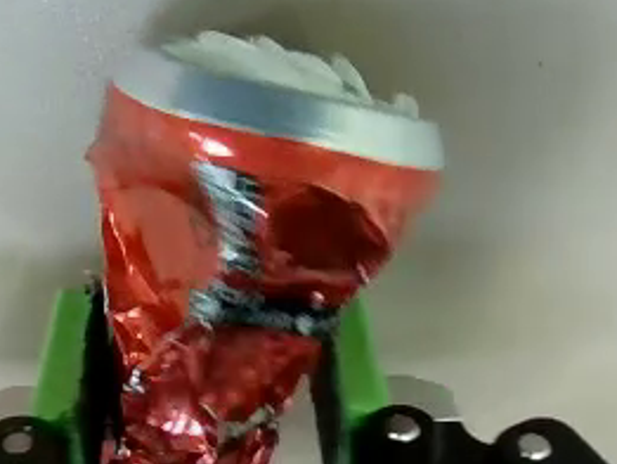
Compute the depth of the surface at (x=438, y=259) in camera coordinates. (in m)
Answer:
~0.167 m.
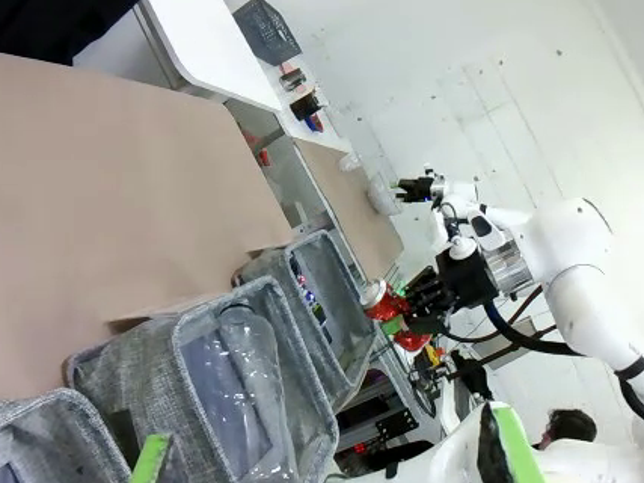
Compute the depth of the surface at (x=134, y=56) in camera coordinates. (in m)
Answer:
~1.162 m.
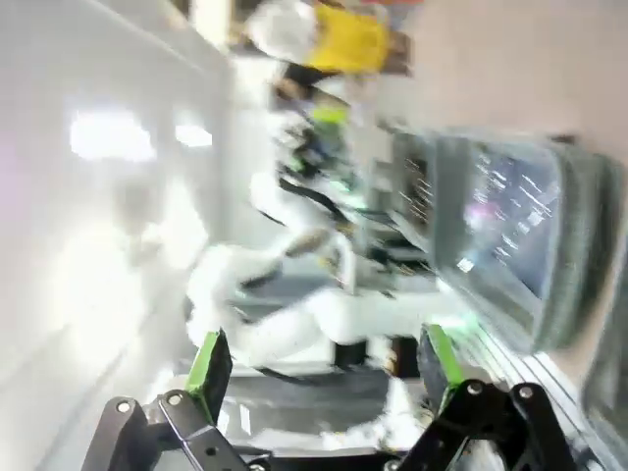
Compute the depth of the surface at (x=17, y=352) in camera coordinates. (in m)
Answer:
~1.288 m.
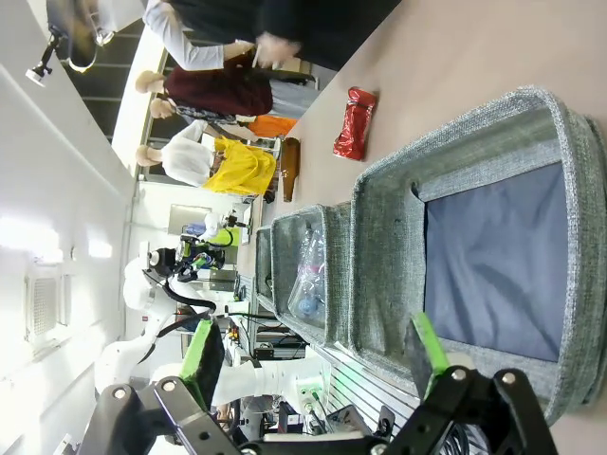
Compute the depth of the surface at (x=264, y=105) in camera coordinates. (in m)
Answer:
~2.337 m.
